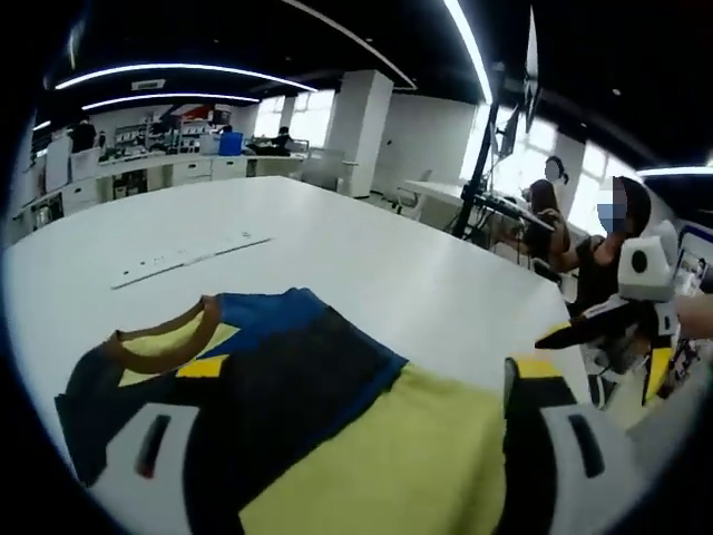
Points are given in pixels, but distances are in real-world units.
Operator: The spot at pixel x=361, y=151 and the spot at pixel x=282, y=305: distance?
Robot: approx. 167.7 inches
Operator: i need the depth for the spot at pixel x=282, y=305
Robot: approx. 9.4 inches
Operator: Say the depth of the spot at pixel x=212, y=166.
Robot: approx. 66.6 inches
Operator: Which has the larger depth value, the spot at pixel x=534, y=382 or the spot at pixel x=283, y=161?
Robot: the spot at pixel x=283, y=161
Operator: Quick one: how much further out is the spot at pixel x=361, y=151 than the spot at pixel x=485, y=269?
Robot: approx. 137.9 inches
